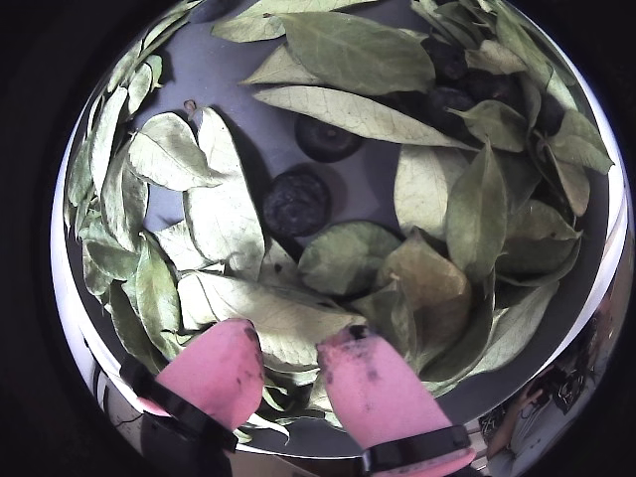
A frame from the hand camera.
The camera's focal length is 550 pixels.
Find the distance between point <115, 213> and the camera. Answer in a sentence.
The depth is 0.133 meters.
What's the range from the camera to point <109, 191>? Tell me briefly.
Close to 0.132 meters.
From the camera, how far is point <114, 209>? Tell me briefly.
0.133 meters from the camera.
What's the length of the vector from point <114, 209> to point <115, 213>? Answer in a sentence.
They're about 0.001 meters apart.
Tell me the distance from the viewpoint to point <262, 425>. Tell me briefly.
Roughly 0.133 meters from the viewpoint.
